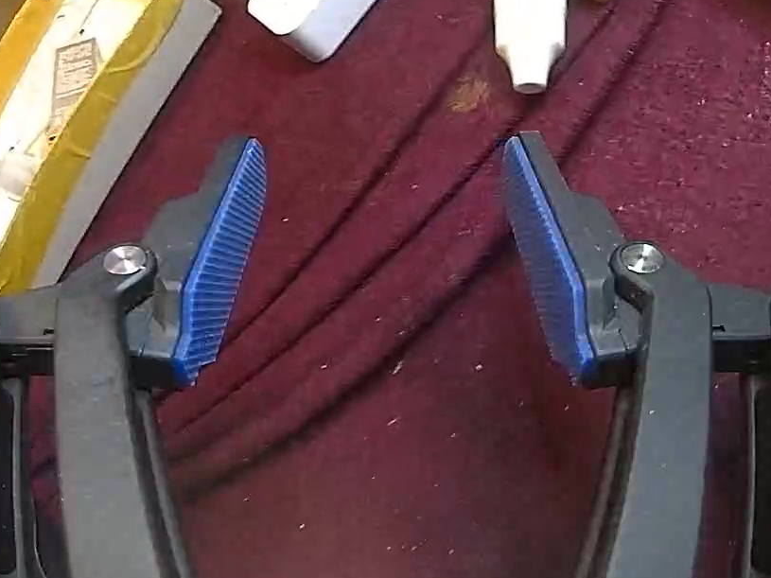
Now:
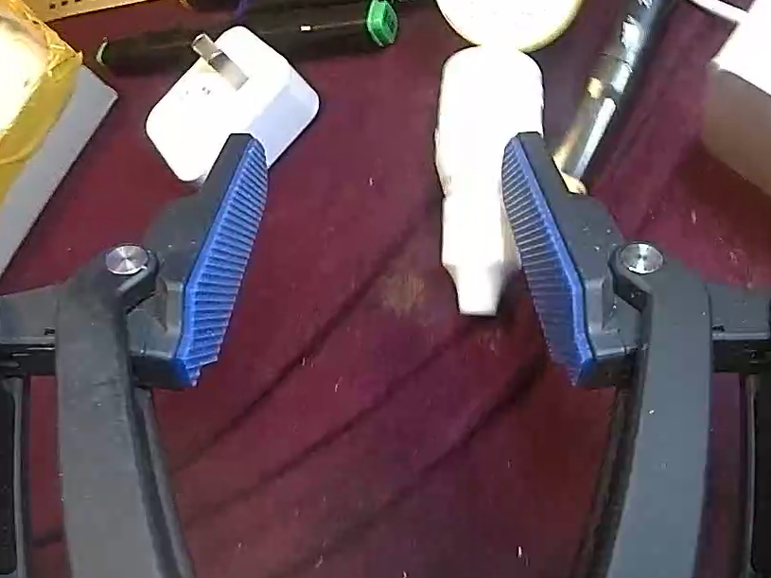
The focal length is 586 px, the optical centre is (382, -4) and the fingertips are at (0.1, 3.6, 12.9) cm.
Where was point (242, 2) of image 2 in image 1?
out of view
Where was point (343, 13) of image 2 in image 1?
out of view
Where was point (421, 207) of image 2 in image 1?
[482, 29]
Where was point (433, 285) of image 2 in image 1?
[493, 82]
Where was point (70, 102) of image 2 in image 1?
[181, 12]
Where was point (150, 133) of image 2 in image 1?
[252, 12]
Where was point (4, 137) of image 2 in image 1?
[119, 48]
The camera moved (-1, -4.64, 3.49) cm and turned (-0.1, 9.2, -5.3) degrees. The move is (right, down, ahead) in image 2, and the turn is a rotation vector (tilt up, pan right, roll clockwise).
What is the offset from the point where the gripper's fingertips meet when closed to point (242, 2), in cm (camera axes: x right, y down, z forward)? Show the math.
Same point in image 1: out of view, so can't triangulate
Estimated depth ≈ 22.2 cm
Right of the camera = (x − centre x) × depth / focal length = (242 − 382) × 22.2 / 586 = -5.3 cm
Down from the camera = (y − centre y) × depth / focal length = (2 − (-4)) × 22.2 / 586 = 0.2 cm
From the fingertips = (right, down, depth) − fingertips = (-5.3, 0.2, 22.2) − (0.1, 3.6, 12.9) = (-5.4, -3.4, 9.3) cm
Between the fingers? no
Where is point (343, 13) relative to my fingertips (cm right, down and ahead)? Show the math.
Same point in image 1: out of view, so can't triangulate
Estimated depth ≈ 19.4 cm
Right of the camera = (x − centre x) × depth / focal length = (343 − 382) × 19.4 / 586 = -1.3 cm
Down from the camera = (y − centre y) × depth / focal length = (13 − (-4)) × 19.4 / 586 = 0.6 cm
From the fingertips = (right, down, depth) − fingertips = (-1.3, 0.6, 19.4) − (0.1, 3.6, 12.9) = (-1.4, -3.0, 6.5) cm
Between the fingers? no
